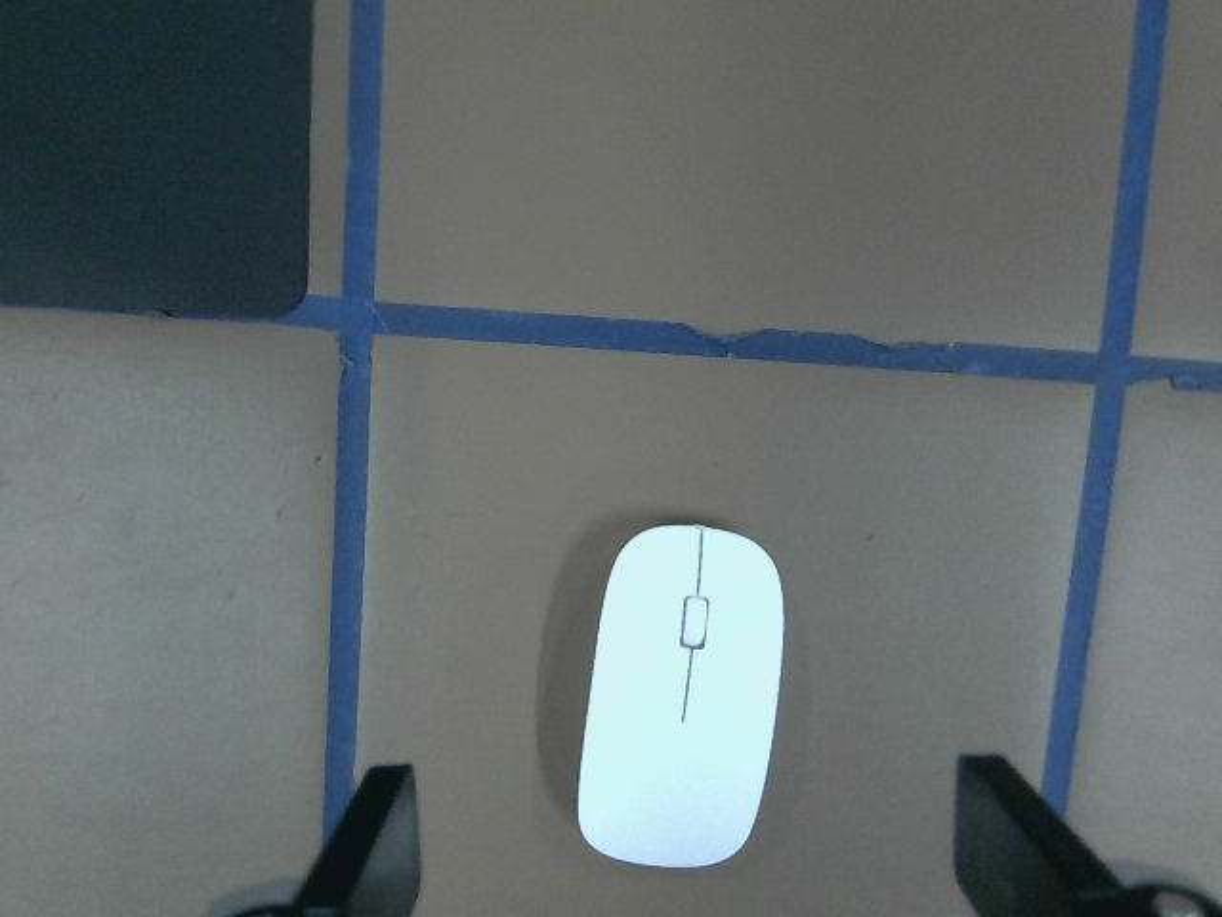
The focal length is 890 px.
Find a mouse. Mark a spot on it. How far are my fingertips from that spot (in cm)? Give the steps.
Where the fingertips would meet: at (680, 778), depth ≈ 16.0 cm
Mouse: at (684, 679), depth ≈ 26.8 cm
Ahead = object depth - fingertip depth = 26.8 - 16.0 = 10.8 cm
Right of the fingertips ≈ 0.9 cm
Down from the fingertips ≈ 0.9 cm
Distance = √(ahead² + right² + down²) = √(10.8² + 0.9² + 0.9²) = 10.9 cm
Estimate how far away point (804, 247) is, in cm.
26.3
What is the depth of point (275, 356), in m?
0.27
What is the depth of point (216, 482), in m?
0.27
